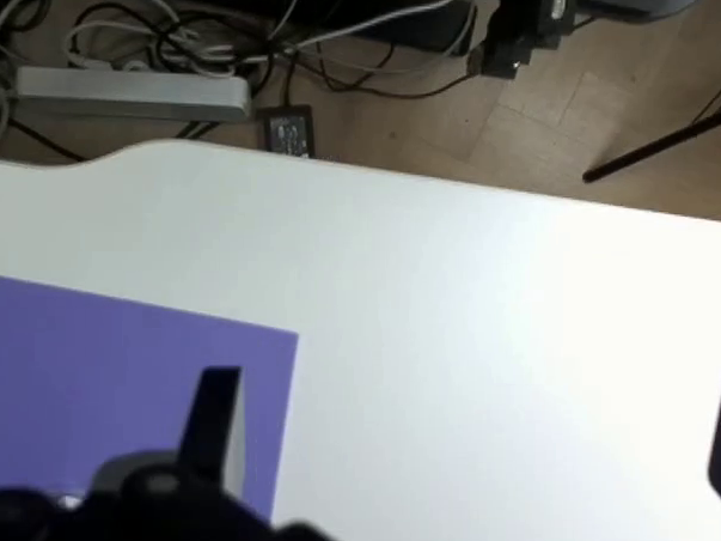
Query: How far from point column 598, row 24 is point column 640, row 456?
[A] 165.9 cm [B] 100.4 cm
Result: B
Query: Compared to point column 181, row 369, how much farther from the lens is point column 7, row 78?
[A] 23.7 cm [B] 140.6 cm [C] 42.9 cm [D] 77.6 cm
Result: D
Query: Which sits further from the lens, point column 598, row 24 or point column 640, row 456?
[A] point column 640, row 456 [B] point column 598, row 24
Result: B
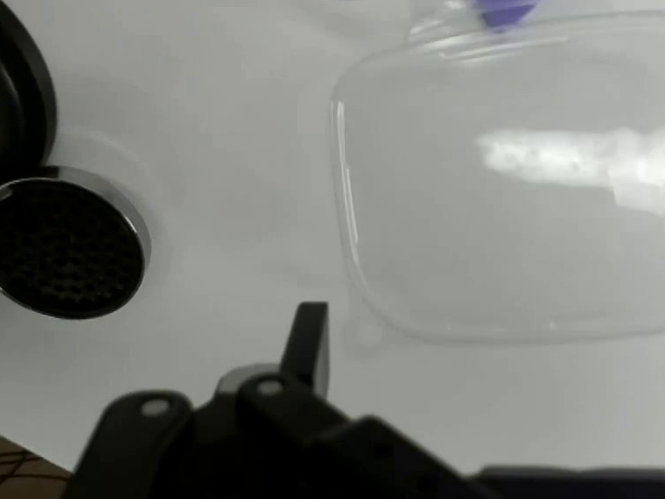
Query: How far from point column 280, row 386 is point column 556, row 189?
[A] 14.0 cm [B] 30.3 cm [C] 65.3 cm [D] 6.5 cm
Result: B
Query: Compared to point column 280, row 386, how much farther from the lens is point column 338, row 96?
[A] 23.6 cm [B] 40.6 cm
Result: A
Query: Which sits further from the lens, point column 420, row 403 or point column 467, row 102?
[A] point column 420, row 403 [B] point column 467, row 102
Result: A
